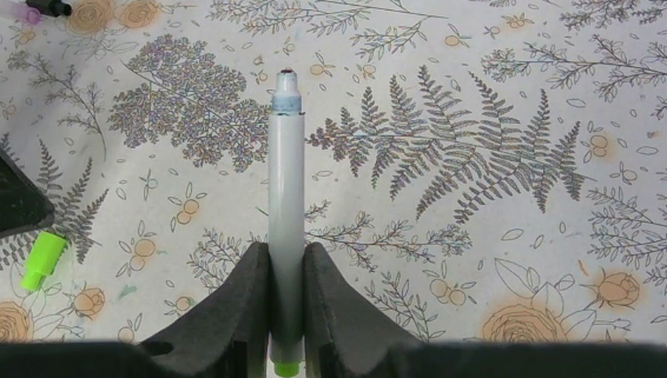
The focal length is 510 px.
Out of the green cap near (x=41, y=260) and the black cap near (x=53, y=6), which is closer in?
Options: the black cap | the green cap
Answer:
the green cap
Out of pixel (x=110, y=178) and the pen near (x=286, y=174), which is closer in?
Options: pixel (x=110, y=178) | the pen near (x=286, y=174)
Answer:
the pen near (x=286, y=174)
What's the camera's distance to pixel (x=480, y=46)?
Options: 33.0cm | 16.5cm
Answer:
33.0cm
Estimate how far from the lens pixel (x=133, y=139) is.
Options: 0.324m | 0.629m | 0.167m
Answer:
0.324m
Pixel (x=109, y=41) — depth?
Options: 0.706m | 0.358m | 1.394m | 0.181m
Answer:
0.358m
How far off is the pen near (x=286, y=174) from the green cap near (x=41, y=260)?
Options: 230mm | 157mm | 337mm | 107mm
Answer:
230mm
